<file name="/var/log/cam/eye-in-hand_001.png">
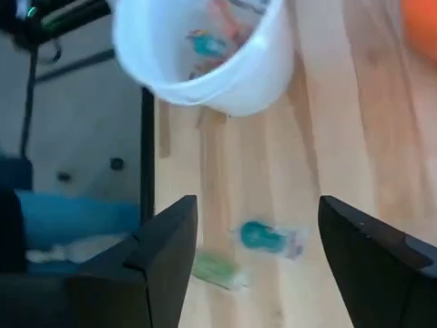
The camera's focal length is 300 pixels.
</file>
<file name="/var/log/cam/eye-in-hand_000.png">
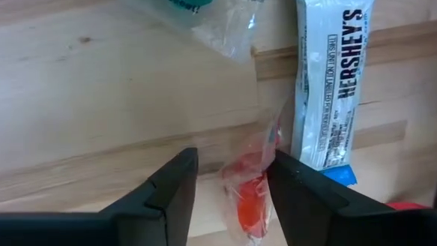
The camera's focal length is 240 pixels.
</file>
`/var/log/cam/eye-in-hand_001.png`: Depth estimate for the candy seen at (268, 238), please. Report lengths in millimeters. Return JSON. {"answer_mm": 272}
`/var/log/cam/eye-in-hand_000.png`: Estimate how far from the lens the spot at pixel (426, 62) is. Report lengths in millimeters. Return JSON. {"answer_mm": 103}
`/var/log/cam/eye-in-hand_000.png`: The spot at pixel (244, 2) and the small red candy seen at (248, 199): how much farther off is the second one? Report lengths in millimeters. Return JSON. {"answer_mm": 26}
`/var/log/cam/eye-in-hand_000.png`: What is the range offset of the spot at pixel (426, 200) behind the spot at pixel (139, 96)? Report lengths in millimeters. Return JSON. {"answer_mm": 42}
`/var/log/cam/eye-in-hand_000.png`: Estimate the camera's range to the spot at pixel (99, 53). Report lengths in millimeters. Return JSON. {"answer_mm": 84}
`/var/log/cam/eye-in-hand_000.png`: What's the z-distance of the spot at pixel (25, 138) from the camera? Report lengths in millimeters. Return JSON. {"answer_mm": 91}
